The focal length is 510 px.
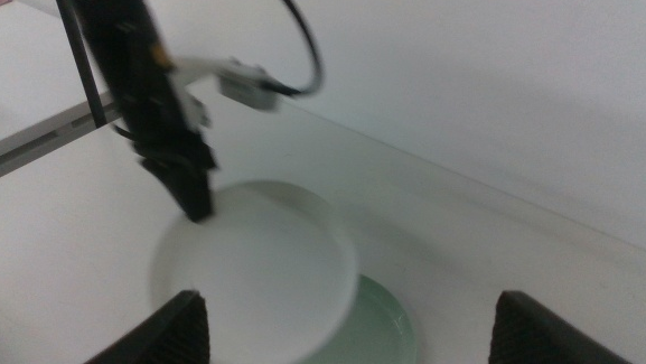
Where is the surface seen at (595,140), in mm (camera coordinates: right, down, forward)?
(327, -50, 610)

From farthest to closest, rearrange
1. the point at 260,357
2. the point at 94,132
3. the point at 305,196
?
1. the point at 94,132
2. the point at 305,196
3. the point at 260,357

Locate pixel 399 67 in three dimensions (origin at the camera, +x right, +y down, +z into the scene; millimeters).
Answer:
(109, -163, 727)

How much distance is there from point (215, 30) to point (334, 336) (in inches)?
24.93

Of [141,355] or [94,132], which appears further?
[94,132]

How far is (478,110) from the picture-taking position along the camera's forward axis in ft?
2.248

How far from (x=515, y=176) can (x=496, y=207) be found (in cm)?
5.4

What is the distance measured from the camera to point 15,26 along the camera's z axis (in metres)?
1.140

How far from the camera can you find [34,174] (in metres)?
0.728

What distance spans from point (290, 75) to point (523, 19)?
1.324 ft

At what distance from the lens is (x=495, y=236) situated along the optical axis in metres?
0.648

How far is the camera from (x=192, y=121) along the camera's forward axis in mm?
430

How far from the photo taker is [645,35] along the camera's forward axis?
1.709 ft

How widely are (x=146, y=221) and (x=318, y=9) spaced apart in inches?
15.49

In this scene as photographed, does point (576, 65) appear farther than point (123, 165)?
No

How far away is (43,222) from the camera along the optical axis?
0.654 meters

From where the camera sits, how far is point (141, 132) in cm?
40.7

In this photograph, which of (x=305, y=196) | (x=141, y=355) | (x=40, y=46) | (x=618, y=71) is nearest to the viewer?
(x=141, y=355)

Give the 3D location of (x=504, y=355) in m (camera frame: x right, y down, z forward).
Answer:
(0.039, 0.038, 0.110)

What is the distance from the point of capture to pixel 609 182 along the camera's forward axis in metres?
0.625

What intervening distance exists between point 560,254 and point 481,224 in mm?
99

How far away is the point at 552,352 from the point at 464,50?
614 millimetres
